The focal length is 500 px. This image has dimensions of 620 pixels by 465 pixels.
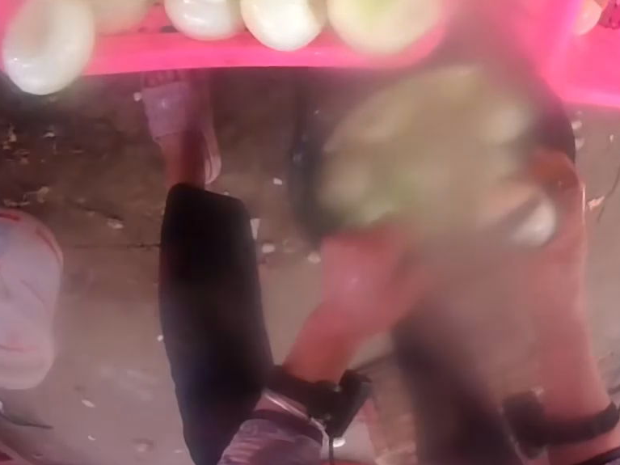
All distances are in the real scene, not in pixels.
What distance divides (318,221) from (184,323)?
0.659 ft

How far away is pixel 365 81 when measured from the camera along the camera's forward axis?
506mm

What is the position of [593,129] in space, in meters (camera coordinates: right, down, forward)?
(0.613, -0.223, 0.944)

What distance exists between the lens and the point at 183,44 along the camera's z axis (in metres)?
0.352

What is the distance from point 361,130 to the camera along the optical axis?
20.61 inches

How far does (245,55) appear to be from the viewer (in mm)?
350

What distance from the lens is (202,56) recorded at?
346 millimetres

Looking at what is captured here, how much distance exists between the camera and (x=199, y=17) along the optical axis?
1.037ft

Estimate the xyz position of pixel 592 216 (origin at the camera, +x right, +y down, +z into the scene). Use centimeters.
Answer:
(70.7, -3.3, 110.9)

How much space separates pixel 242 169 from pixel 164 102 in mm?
217

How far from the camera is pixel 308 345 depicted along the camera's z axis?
0.458 metres

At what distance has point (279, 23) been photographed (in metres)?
0.310

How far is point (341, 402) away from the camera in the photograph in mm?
458

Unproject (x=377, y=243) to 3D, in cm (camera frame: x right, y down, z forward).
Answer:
(6.1, 1.0, 44.7)
